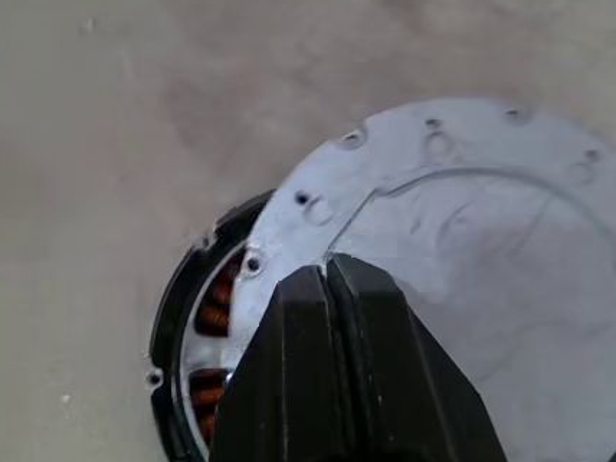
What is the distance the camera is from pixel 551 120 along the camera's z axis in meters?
0.120

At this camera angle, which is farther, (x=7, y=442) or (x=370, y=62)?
(x=370, y=62)

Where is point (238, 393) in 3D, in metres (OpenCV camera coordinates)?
(-0.008, 0.019, 0.064)

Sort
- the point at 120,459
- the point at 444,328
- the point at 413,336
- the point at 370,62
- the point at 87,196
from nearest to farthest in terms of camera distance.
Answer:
the point at 413,336
the point at 444,328
the point at 120,459
the point at 87,196
the point at 370,62

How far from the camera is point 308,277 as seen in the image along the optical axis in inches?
3.63

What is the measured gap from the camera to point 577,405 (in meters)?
0.097

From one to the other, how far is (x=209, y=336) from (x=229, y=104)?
9.7 cm

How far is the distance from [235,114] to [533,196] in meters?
0.110

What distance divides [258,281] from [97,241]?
0.077 metres

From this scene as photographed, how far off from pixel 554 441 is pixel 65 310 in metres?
0.125

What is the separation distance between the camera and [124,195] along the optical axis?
0.567 feet

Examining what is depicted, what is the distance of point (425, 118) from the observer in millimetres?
119

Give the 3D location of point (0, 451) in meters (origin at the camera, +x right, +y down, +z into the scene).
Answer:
(-0.076, 0.055, 0.135)

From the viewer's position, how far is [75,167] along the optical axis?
17.6 cm

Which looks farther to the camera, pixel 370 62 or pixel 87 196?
pixel 370 62

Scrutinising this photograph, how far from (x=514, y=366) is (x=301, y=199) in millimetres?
50

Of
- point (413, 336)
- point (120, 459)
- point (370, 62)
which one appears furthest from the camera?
point (370, 62)

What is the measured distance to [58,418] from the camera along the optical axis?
14.0 cm

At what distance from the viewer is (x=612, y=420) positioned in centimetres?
9.6

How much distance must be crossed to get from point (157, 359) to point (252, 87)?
0.108m

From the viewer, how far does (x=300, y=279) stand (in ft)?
0.294

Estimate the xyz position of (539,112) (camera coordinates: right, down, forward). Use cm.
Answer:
(4.8, -2.5, 12.1)

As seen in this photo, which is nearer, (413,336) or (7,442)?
(413,336)
